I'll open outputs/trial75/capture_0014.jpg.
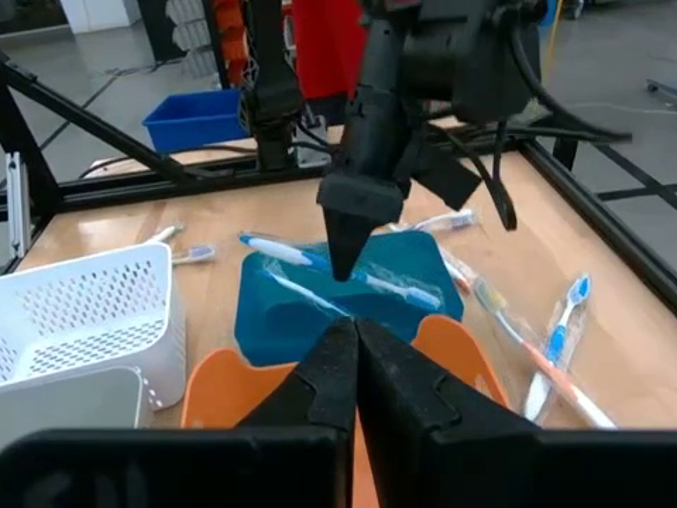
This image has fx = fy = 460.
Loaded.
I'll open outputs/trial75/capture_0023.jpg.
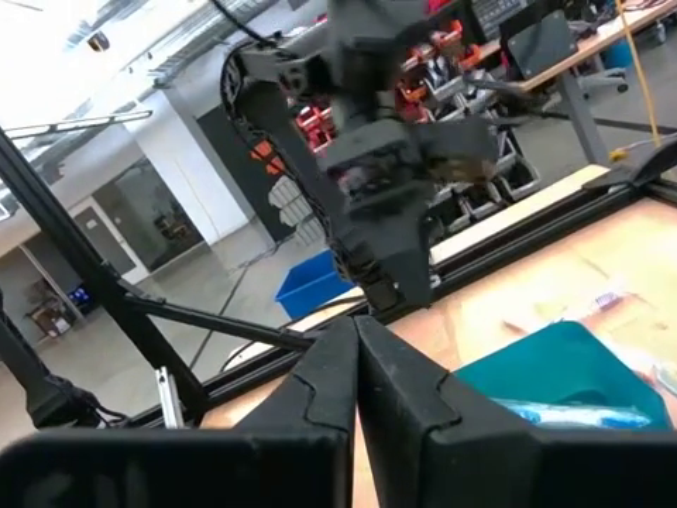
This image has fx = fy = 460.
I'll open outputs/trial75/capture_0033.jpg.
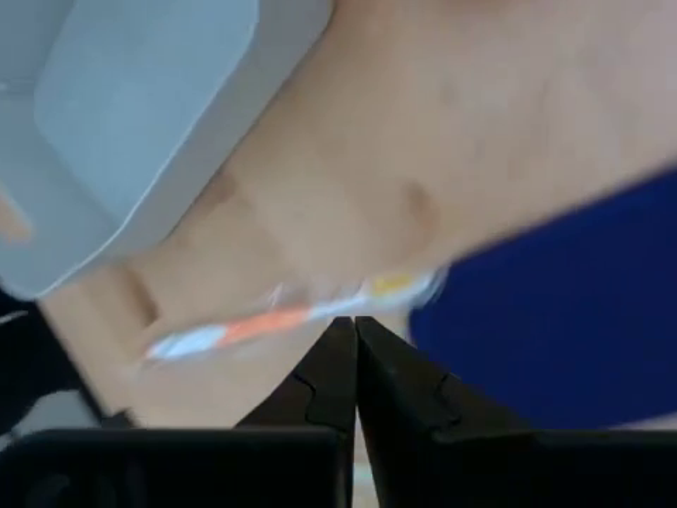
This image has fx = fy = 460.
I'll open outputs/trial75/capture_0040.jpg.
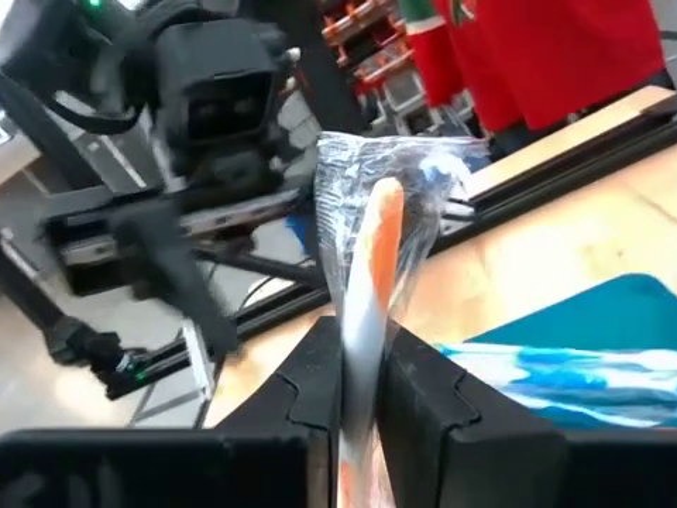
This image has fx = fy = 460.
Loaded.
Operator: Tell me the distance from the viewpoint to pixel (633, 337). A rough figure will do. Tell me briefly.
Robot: That's 339 mm.
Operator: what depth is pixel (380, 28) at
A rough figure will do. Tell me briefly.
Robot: I'd estimate 2260 mm.
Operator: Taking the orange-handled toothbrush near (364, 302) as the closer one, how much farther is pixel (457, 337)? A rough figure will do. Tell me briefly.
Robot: The gap is 417 mm.
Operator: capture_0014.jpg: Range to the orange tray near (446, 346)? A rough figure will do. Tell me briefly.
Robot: 341 mm, roughly.
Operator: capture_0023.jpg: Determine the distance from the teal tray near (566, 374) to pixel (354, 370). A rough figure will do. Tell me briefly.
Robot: Around 347 mm.
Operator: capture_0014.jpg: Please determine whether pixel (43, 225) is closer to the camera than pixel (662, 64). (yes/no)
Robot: Yes.
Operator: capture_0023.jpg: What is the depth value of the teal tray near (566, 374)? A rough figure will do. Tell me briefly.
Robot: 368 mm from the camera.
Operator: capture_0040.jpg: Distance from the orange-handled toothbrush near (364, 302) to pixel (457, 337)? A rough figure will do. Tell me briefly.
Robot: Just about 442 mm.
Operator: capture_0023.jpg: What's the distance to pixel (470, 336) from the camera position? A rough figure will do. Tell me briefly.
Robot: Pixel (470, 336) sits about 555 mm away.
